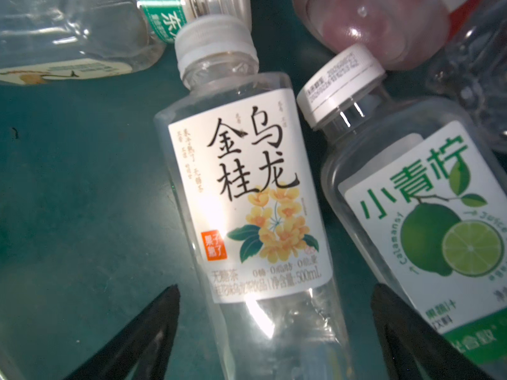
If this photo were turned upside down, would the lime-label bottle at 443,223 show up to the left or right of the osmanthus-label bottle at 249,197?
left
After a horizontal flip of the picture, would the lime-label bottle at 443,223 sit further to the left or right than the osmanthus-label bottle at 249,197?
left
